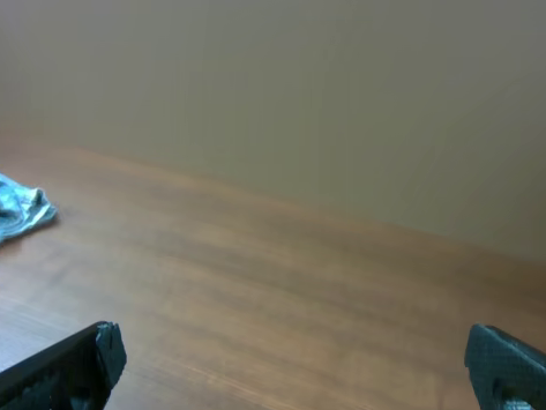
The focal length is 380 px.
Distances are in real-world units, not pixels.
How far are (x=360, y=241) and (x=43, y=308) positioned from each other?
418 millimetres

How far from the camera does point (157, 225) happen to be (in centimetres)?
56.6

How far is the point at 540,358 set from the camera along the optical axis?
0.07 meters

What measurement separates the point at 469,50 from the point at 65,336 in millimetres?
580

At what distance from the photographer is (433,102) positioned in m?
0.52

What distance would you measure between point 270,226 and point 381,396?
306mm

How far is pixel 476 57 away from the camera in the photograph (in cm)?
47.6

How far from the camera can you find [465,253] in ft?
1.89

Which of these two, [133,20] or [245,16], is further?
[133,20]

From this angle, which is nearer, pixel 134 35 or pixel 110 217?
pixel 110 217

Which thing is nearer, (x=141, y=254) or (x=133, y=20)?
(x=141, y=254)

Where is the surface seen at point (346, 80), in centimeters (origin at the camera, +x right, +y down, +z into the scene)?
(11.0, -18.4, 54.6)

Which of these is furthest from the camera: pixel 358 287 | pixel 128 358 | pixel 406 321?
pixel 358 287

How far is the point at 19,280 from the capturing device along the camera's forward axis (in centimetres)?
44.3

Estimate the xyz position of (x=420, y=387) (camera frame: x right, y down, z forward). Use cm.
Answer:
(14.6, 18.0, 35.9)

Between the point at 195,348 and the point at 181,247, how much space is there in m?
0.17

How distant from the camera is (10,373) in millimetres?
68

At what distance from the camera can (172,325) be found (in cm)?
40.5

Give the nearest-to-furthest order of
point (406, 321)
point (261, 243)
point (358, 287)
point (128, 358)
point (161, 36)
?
1. point (128, 358)
2. point (406, 321)
3. point (358, 287)
4. point (261, 243)
5. point (161, 36)

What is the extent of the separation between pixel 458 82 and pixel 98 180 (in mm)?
600

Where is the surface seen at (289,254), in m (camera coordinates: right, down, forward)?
(0.024, 0.071, 0.533)

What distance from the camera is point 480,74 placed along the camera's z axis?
1.584 ft

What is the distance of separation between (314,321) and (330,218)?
240mm
